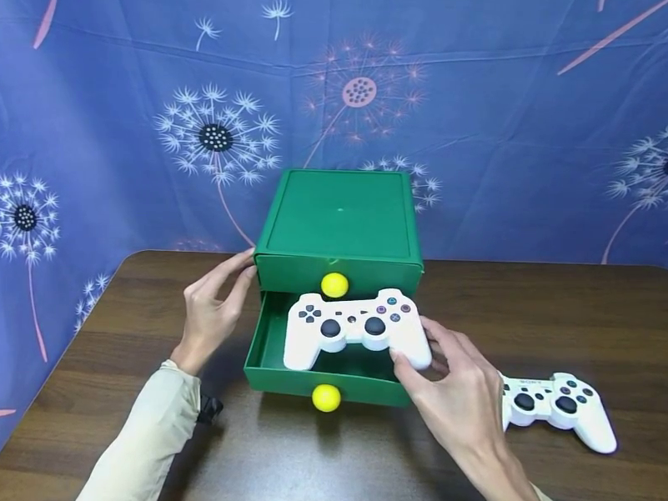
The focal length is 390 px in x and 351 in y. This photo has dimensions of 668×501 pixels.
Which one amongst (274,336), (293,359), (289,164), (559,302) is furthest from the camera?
(559,302)

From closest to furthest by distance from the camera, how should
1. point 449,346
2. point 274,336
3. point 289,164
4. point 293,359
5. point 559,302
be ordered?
point 449,346
point 293,359
point 274,336
point 289,164
point 559,302

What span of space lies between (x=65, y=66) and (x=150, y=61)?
11.9cm

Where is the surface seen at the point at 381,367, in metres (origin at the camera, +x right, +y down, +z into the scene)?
(0.057, 0.162, 0.496)

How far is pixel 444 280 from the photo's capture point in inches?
28.83

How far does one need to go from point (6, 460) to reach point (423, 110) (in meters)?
0.721

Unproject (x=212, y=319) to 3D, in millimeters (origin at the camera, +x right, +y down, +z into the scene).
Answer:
(-136, 85, 420)

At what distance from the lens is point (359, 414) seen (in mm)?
515

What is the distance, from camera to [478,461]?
0.340 metres

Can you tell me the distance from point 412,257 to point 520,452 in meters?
0.305

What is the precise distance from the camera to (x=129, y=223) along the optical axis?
683 mm

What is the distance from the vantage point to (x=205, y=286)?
40.6 cm

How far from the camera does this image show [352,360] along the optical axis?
0.494m

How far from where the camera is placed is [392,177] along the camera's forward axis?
561 mm

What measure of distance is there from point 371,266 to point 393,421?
0.780 ft

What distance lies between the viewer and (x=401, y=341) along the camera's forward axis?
0.412 meters

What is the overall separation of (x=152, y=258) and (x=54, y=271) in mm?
194

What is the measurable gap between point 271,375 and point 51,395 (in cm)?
34.8

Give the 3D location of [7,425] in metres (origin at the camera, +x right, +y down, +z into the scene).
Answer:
(-0.420, 0.251, 0.456)

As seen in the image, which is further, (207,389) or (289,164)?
(289,164)

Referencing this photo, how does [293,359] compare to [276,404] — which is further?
[276,404]

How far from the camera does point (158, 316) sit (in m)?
0.621
